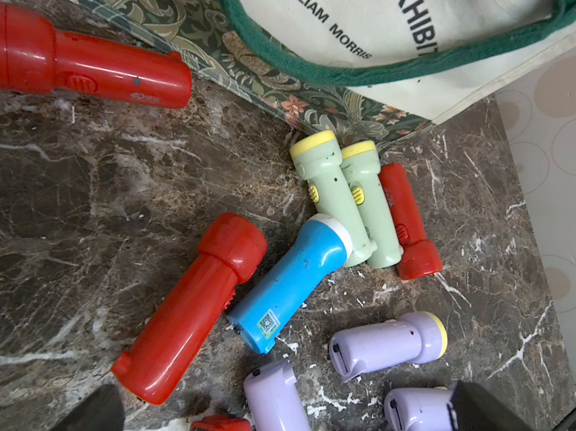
- Looking at the red flashlight seen at (36, 58), would the lilac flashlight seen at (371, 347) have to come closer to the camera or go farther from it to end up there?
A: farther B: closer
- B
- up or down in the image to move the gripper away from the red flashlight seen at (36, 58)?
A: up B: down
- B
- Image-frame direction for moving the marble into line with the gripper: left or right?
A: left B: right
- B
- In the photo, does the blue flashlight seen at (321, 249) sit to the right or to the left of the fingertips?
A: right B: left
- A
- Which horizontal direction in the frame leads the red flashlight seen at (36, 58) to the lilac flashlight seen at (371, 347)?
A: left B: right
- B
- Is the red flashlight seen at (36, 58) located up or down from the blue flashlight seen at (321, 249), as seen in the picture?
A: up B: down
- A
